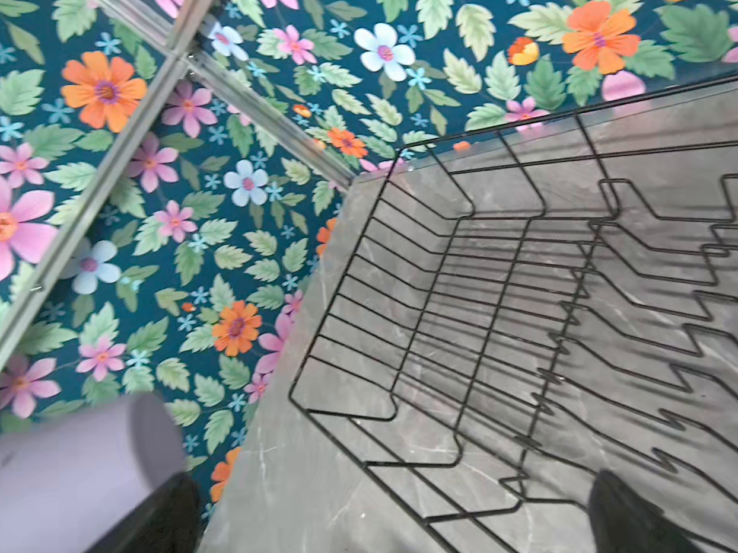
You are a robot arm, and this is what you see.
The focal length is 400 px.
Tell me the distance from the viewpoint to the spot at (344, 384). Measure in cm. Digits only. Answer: 60.2
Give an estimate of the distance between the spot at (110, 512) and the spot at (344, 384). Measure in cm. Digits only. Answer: 42.6
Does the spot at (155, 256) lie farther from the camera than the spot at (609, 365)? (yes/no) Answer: Yes
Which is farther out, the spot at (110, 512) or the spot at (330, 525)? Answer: spot at (330, 525)
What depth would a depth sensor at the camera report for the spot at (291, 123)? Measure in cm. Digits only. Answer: 82.8
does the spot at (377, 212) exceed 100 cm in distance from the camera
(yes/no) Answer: No
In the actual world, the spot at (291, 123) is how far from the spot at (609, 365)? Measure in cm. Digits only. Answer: 72.1
